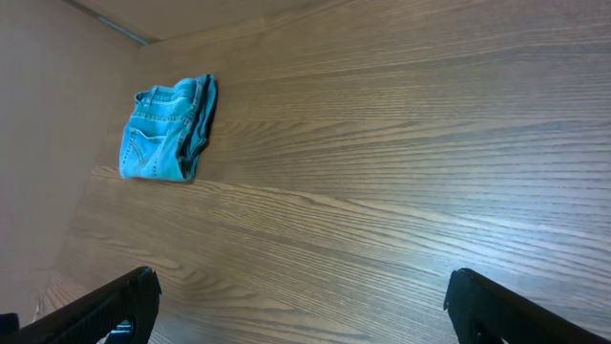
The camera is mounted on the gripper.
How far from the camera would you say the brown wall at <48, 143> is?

76.9 centimeters

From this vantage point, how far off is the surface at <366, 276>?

39.8 centimeters

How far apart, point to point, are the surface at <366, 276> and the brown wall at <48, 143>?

83.5 centimeters

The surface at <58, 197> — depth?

79.8 centimeters

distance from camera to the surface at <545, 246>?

31.7 centimeters

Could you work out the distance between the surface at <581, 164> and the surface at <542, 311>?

35.4 centimeters

